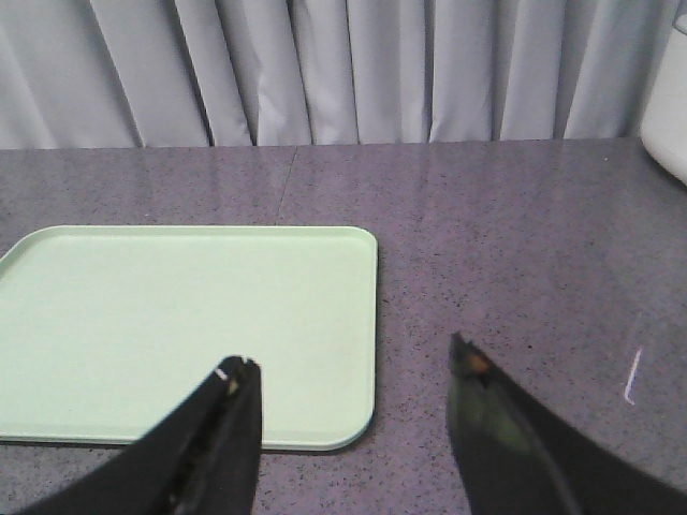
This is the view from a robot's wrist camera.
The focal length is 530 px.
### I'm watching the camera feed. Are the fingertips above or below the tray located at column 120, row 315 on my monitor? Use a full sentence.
The fingertips appear below the tray located at column 120, row 315 in the image.

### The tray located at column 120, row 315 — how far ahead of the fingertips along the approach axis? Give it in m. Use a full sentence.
The forward offset of the tray located at column 120, row 315 from the gripper's fingertips along the tool axis is 0.316 m.

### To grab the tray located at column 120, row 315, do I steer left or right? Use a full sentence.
To bring the tool in line with the tray located at column 120, row 315, nudge it left.

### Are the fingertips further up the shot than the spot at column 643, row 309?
No.

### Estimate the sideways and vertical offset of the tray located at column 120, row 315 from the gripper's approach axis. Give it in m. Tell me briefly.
Go 0.198 m left and 0.151 m down.

